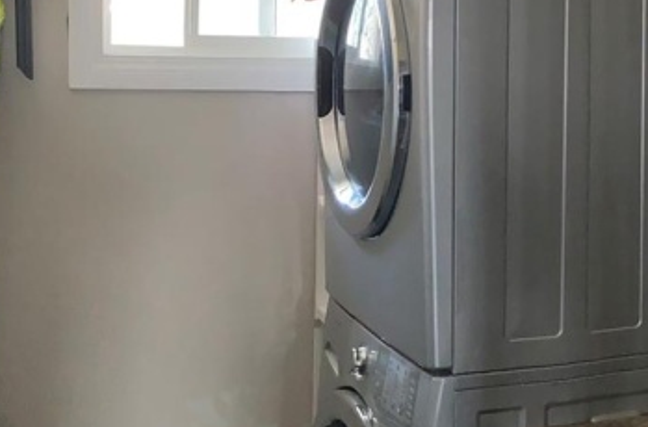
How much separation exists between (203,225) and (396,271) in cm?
105

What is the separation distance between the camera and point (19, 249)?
307 cm

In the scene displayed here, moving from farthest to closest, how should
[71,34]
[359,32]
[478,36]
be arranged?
[71,34]
[359,32]
[478,36]

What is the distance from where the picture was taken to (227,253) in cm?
313

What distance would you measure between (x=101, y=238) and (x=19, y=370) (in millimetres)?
351

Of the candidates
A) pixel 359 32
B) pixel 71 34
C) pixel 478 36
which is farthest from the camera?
pixel 71 34

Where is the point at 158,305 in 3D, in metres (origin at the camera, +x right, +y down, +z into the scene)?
(-0.38, 0.21, 3.12)

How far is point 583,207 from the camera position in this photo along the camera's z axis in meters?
2.05

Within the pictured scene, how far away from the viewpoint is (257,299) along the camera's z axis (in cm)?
314

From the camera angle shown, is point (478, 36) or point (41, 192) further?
point (41, 192)

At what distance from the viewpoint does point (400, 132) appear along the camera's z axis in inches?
79.9

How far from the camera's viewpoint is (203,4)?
10.3 ft

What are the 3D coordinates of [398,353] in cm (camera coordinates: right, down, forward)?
(12, 23, 214)

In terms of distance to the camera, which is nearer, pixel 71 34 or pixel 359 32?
pixel 359 32

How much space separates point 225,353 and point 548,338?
1.26 meters

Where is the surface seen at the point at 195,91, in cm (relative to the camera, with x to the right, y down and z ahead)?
(-29, -28, 306)

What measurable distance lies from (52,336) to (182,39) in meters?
0.75

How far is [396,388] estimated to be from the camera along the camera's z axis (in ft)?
6.96

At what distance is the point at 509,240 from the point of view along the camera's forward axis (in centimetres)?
202

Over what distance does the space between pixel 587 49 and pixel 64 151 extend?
1427 mm

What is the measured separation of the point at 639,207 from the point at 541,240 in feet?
0.61

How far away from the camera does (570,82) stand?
203 cm
